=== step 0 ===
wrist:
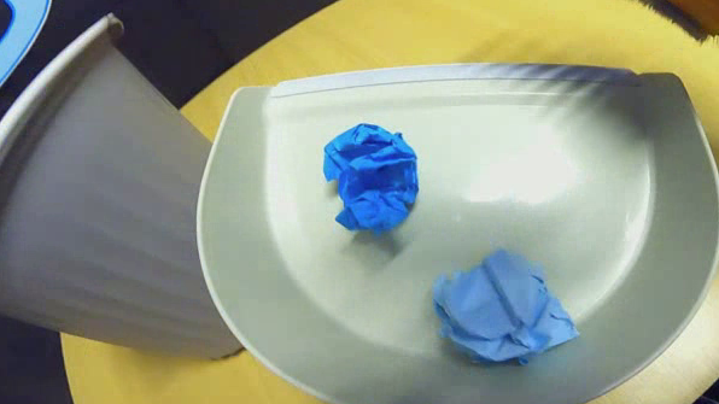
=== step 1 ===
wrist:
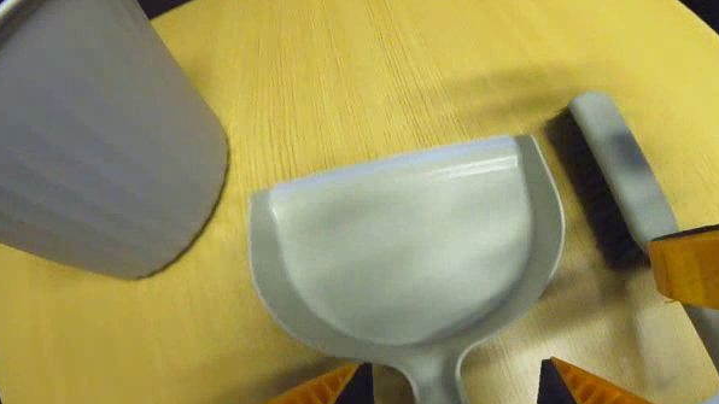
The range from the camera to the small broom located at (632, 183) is 16.7 cm.
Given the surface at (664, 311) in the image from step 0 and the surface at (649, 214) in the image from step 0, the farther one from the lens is the surface at (649, 214) in the image from step 0.
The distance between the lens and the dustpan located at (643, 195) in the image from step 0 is 13.6 cm.
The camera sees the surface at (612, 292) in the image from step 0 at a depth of 13.1 cm.
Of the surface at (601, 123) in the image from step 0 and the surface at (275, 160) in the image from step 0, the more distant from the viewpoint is the surface at (275, 160) in the image from step 0.
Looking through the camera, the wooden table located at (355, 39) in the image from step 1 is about 31.3 cm away.
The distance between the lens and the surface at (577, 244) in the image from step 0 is 14.0 cm.
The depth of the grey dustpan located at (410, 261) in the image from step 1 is 21.6 cm.
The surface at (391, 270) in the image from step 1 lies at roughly 21.5 cm from the camera.
